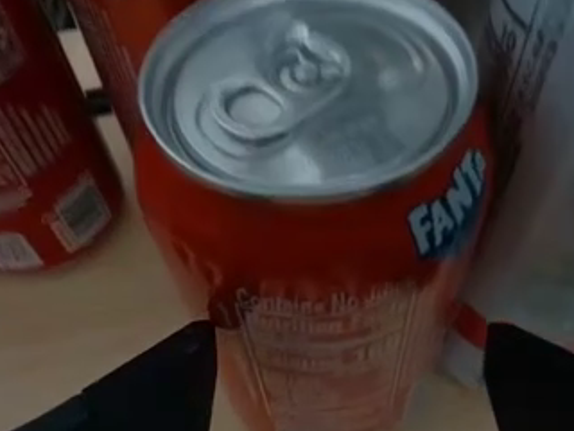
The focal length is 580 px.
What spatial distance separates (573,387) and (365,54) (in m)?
0.06

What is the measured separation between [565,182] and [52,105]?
0.14 metres

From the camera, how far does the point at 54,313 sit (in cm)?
21.4

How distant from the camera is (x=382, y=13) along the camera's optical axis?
0.10 metres

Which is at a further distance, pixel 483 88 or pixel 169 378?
pixel 483 88

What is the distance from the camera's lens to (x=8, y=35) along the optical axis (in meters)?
0.16

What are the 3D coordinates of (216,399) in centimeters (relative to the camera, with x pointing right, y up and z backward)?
(-2.3, -6.1, -18.9)

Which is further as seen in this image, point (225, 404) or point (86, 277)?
point (86, 277)

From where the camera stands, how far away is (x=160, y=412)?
74mm

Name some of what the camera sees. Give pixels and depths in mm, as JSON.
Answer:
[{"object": "orange Fanta can", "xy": [309, 209], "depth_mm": 84}]

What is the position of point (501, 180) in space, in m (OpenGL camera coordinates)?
(0.042, 0.007, -0.112)

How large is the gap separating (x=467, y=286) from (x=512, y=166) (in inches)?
1.64

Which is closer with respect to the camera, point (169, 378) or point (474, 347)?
point (169, 378)

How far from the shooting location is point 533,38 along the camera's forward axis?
0.09 metres

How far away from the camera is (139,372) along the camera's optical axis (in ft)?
0.26

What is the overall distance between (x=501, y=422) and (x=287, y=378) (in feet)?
0.14

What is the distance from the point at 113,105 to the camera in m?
0.20

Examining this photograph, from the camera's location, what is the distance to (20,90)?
167 millimetres
